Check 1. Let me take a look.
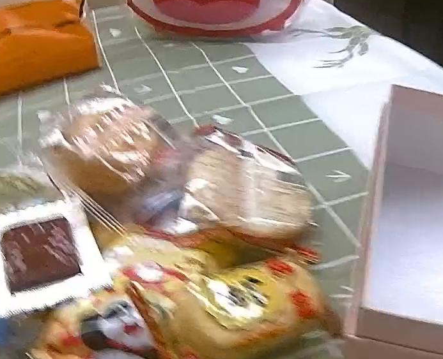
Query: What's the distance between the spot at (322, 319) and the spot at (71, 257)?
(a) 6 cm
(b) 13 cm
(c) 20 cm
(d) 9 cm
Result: (b) 13 cm
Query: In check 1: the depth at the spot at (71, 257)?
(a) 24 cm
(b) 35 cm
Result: (a) 24 cm
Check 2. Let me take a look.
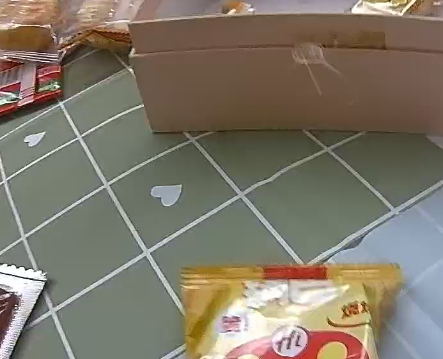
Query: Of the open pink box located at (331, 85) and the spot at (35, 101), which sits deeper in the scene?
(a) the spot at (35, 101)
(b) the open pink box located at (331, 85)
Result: (a) the spot at (35, 101)
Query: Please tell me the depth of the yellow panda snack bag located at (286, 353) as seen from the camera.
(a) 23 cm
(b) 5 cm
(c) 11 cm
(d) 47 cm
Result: (c) 11 cm
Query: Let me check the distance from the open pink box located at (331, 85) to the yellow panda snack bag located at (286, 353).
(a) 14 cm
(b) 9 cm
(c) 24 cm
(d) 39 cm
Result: (a) 14 cm
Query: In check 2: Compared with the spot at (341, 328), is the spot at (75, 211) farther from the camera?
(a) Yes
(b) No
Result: (a) Yes
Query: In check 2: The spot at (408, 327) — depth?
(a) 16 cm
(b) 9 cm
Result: (a) 16 cm
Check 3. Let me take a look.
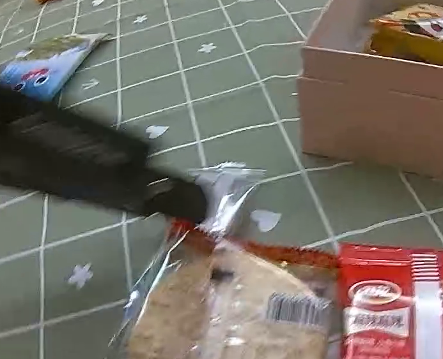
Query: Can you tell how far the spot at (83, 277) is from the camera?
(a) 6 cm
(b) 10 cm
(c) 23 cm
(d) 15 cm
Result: (c) 23 cm
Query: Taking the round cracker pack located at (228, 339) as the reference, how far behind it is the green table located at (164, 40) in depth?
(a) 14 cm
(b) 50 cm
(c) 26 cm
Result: (c) 26 cm
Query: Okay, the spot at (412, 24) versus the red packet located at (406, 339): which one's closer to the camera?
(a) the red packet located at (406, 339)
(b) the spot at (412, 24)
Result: (a) the red packet located at (406, 339)
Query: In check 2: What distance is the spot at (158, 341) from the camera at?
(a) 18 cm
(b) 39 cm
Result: (a) 18 cm
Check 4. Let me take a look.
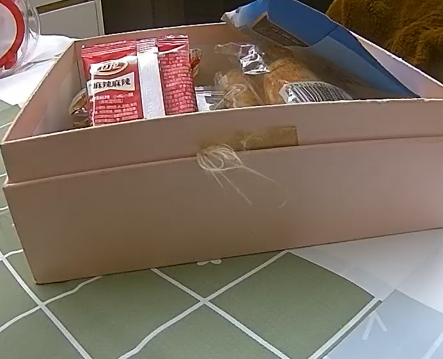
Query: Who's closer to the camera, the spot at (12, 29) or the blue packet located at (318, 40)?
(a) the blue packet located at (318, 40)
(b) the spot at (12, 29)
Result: (a) the blue packet located at (318, 40)
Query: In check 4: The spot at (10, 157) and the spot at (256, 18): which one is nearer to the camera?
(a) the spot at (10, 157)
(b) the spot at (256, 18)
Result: (a) the spot at (10, 157)
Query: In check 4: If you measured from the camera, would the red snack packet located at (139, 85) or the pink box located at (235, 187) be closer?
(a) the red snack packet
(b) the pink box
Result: (b) the pink box
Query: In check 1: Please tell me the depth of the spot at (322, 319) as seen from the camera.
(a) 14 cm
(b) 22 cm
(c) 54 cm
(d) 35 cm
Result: (b) 22 cm
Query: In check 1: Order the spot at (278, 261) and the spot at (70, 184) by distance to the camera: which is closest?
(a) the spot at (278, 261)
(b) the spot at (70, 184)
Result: (a) the spot at (278, 261)
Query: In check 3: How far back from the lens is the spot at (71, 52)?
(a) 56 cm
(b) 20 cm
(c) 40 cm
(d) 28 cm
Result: (c) 40 cm
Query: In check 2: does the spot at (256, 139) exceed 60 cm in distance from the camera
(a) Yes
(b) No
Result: (b) No
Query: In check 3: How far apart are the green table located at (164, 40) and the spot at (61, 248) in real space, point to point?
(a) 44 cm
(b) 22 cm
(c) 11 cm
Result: (b) 22 cm
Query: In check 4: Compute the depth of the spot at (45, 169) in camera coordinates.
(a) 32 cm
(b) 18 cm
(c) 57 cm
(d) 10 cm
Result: (b) 18 cm
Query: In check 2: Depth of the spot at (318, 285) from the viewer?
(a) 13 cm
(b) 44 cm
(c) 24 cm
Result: (a) 13 cm
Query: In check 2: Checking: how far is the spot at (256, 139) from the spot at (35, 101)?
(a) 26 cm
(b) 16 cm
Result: (b) 16 cm
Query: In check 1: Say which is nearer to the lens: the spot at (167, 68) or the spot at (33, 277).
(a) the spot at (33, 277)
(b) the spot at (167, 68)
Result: (a) the spot at (33, 277)
